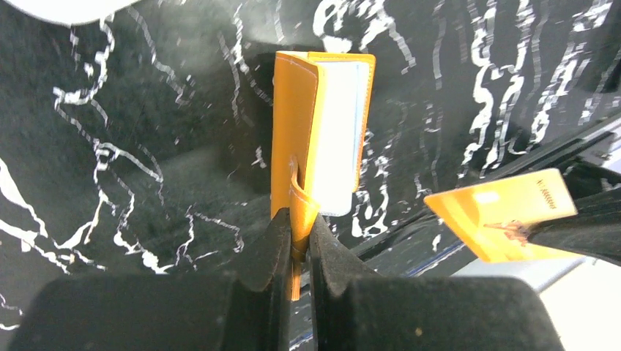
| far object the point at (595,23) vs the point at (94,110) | the point at (595,23) |
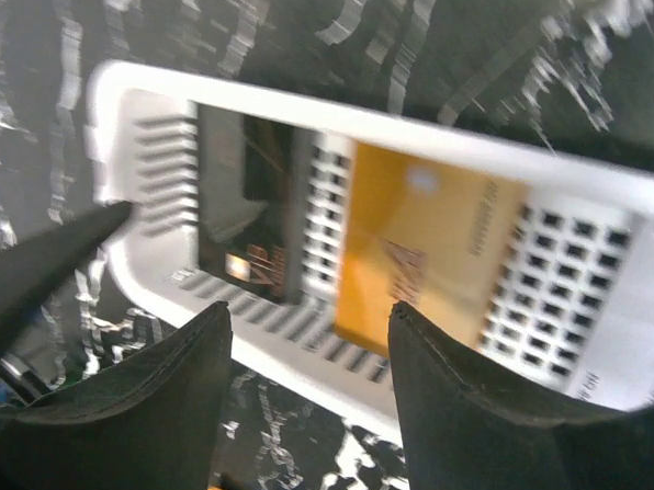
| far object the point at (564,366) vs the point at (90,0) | the point at (90,0) |
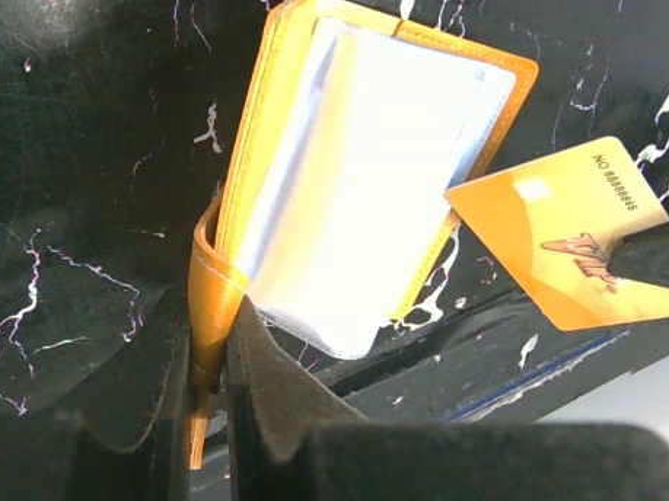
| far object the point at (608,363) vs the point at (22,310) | the point at (608,363) |
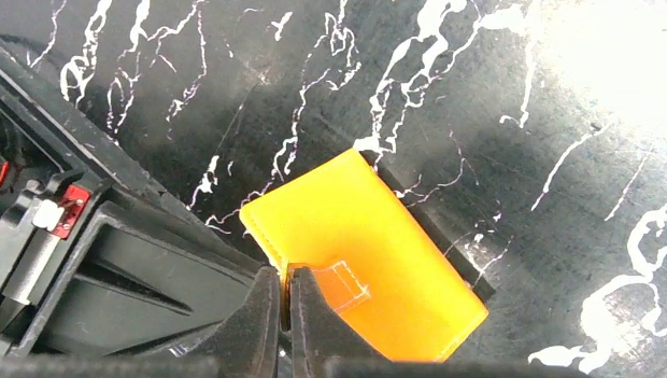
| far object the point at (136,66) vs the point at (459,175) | the point at (136,66) |
